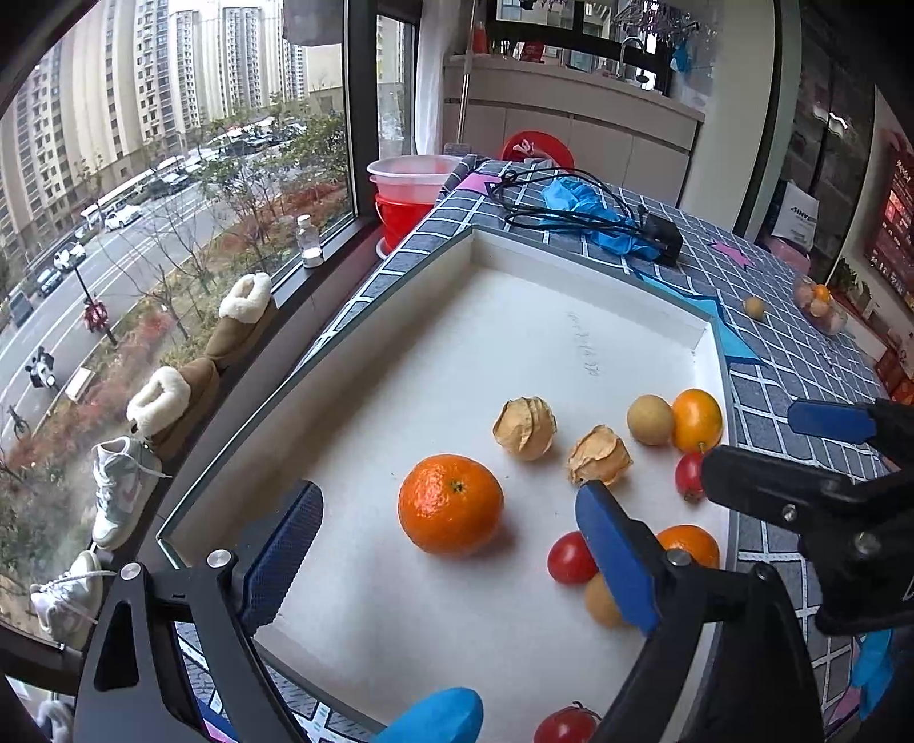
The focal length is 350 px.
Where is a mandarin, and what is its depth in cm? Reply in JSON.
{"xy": [452, 501], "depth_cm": 11.2}
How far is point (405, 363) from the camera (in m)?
0.200
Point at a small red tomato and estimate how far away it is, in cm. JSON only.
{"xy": [569, 563], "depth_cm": 11.4}
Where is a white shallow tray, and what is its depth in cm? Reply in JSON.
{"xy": [379, 623], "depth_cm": 11.1}
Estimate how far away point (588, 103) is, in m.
1.015
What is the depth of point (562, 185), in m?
0.389
